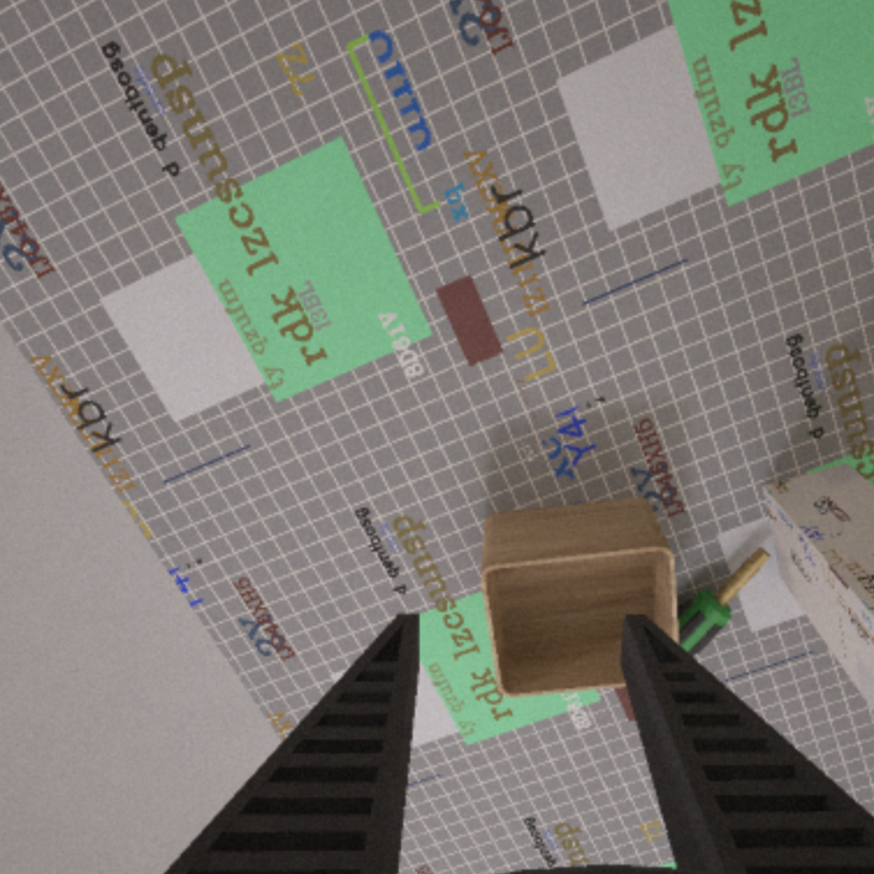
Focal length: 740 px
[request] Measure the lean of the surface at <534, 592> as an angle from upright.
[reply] 90 deg.
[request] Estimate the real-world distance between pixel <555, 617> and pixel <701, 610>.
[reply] 4 in.
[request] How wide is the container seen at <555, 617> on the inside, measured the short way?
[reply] 3 in.
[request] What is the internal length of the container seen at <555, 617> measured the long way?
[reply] 4 in.
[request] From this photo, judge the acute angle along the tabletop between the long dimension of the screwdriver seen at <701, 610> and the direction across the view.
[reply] 56 deg.
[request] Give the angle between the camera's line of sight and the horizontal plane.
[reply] 71 deg.
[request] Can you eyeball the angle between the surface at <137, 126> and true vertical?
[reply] 90 deg.
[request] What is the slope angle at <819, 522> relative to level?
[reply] 90 deg.
